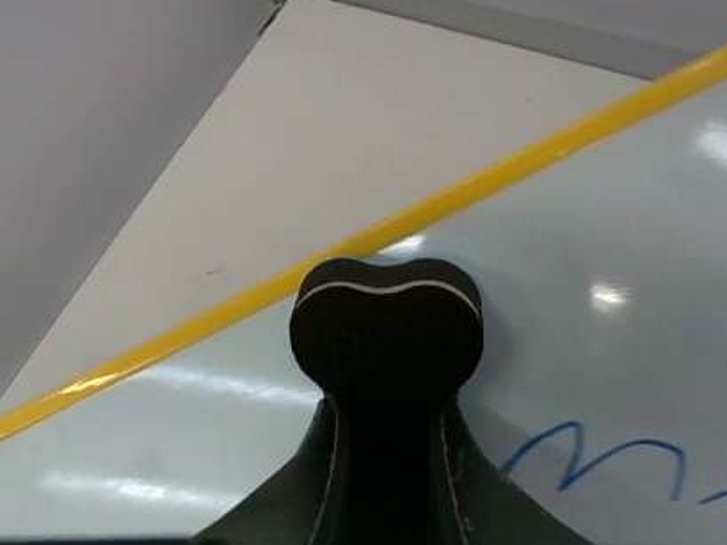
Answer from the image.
Based on this photo, what's the distance between the point at (64, 396) and the dark block seen at (386, 329)? Measure in inches.

3.7 inches

checking depth order, the dark block seen at (386, 329) or the point at (511, 244) nearer the camera?

the dark block seen at (386, 329)

Depth estimate for the point at (207, 489), please. Measure in inches.

6.8 inches

From this vantage point, how far off is the point at (550, 341)? Measure in inches.

6.1 inches

the depth at the point at (64, 396)? Measure in inches.

6.9 inches

Where along the depth axis is the point at (679, 434), counting from the camera? Measure in inches.

6.0 inches

The point at (267, 373) closer than 4 inches to the lens?

no

